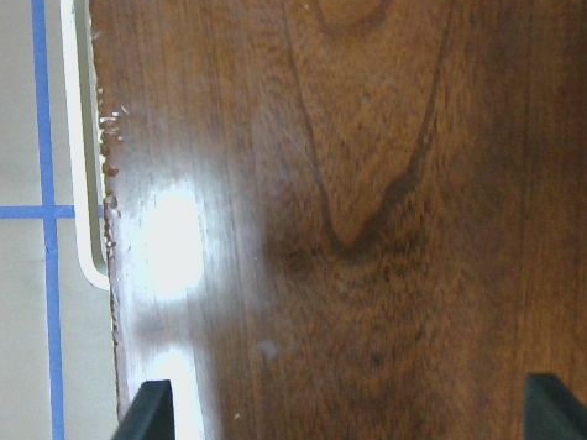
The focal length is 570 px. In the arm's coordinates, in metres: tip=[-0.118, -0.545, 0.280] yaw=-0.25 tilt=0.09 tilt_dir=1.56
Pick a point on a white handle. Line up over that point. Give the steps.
White handle: pixel (76, 21)
Going straight down, the gripper lands at: (336, 319)
Gap right in the picture ≈ -0.124 m
Gap up in the picture ≈ 0.139 m
Picture right, in the arm's axes = (cos(yaw), sin(yaw)) = (cos(-0.25), sin(-0.25)) = (0.969, -0.247)
Picture up, in the arm's axes = (-sin(yaw), cos(yaw)) = (0.247, 0.969)
Move = gap right × picture right + gap up × picture up = -0.124 × (0.969, -0.247) + 0.139 × (0.247, 0.969) = (-0.086, 0.165) m
New position = tip + move = (-0.118, -0.545) + (-0.086, 0.165) = (-0.204, -0.380) m
Distance to move = √((-0.086)² + 0.165²) = 0.186 m
Lined up before the move (within 0.02 m)? 0.186 ≥ 0.02, so no
